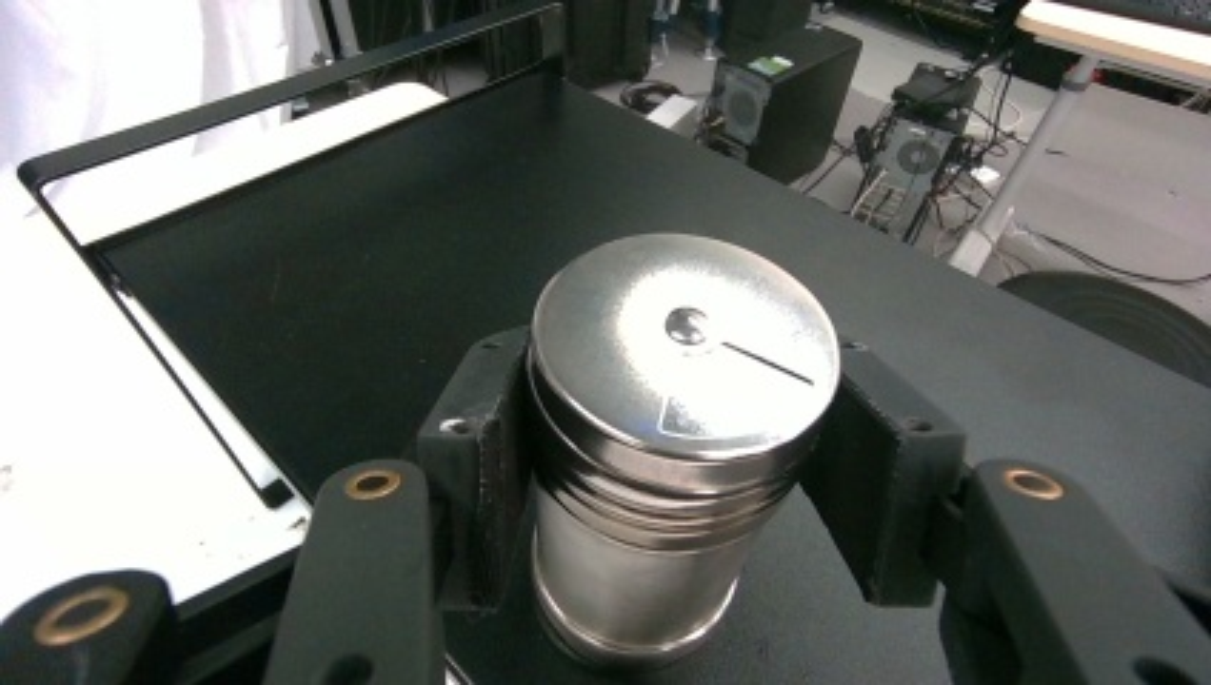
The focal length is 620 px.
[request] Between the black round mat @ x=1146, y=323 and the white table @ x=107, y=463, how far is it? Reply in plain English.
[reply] approx 107.9 cm
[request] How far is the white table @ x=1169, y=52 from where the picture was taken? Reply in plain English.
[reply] The depth is 83.0 cm.
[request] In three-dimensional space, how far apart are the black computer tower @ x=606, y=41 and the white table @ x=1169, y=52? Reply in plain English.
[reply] Around 147.1 cm.
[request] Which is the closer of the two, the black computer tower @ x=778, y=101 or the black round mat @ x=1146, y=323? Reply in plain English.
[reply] The nearer one is the black round mat.
